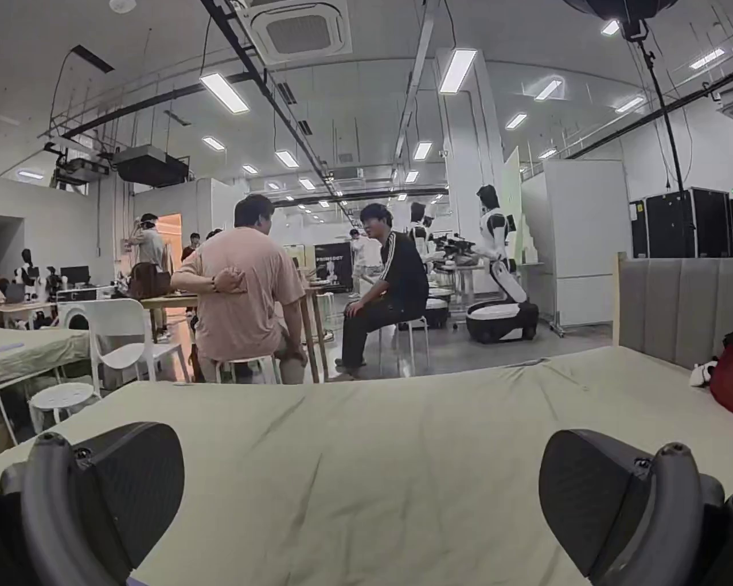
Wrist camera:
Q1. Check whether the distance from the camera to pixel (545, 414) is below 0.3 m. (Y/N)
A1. N

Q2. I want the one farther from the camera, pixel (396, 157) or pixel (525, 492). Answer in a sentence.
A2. Pixel (396, 157) is farther.

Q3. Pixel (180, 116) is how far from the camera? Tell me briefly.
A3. Roughly 5.98 m from the viewpoint.

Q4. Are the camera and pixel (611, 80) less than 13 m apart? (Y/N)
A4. Y

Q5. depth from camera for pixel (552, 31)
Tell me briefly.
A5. Depth: 4.04 m.

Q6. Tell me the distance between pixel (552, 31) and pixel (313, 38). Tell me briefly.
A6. 4.74 m or so.

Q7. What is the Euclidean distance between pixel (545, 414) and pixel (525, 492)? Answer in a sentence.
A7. I'd say 0.31 m.

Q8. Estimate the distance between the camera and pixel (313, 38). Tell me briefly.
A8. 2.65 m.

